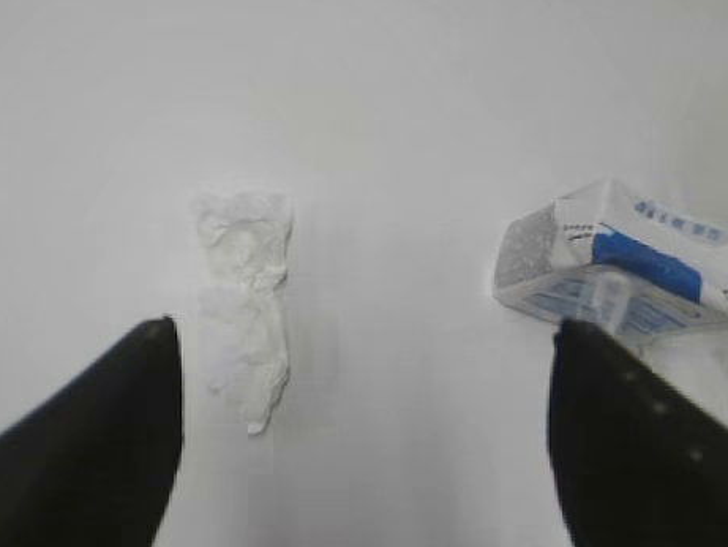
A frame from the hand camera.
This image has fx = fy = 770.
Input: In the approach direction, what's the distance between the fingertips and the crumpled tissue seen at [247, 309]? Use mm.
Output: 196
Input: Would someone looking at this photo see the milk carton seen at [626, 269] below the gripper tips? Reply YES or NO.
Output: NO
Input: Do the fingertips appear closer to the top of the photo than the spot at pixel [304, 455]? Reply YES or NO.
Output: YES
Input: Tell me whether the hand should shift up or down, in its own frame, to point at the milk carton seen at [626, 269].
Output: down
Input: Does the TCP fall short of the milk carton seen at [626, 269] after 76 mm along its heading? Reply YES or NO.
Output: YES
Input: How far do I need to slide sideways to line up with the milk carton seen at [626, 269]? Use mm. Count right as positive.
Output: 93
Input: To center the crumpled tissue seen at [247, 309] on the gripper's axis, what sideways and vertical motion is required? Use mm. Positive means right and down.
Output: [-50, 102]
